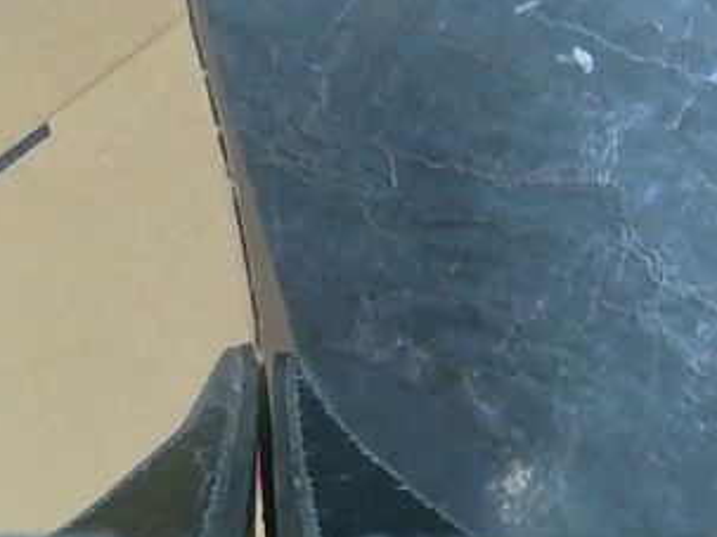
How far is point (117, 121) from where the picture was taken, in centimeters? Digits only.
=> 23.3
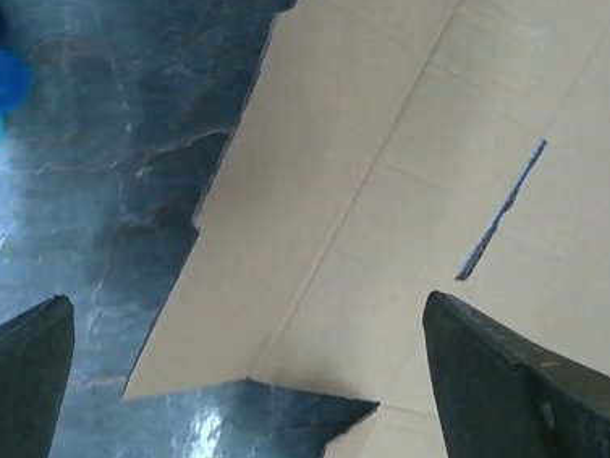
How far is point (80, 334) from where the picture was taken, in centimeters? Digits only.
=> 21.0
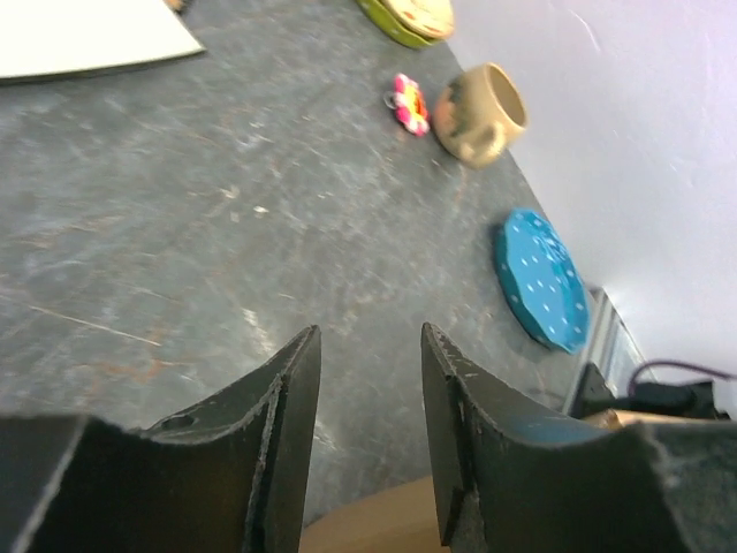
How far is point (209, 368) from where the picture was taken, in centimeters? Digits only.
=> 25.9
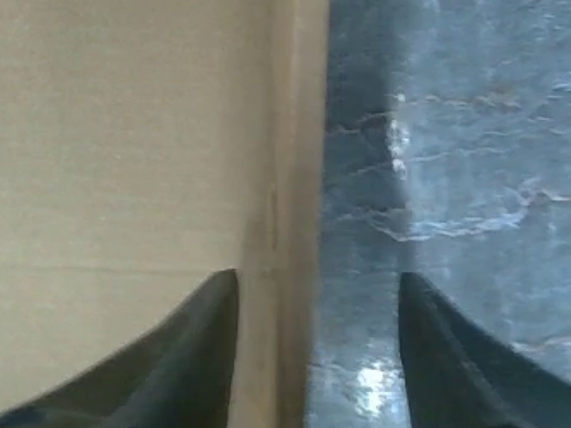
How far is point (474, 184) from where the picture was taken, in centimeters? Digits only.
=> 16.4
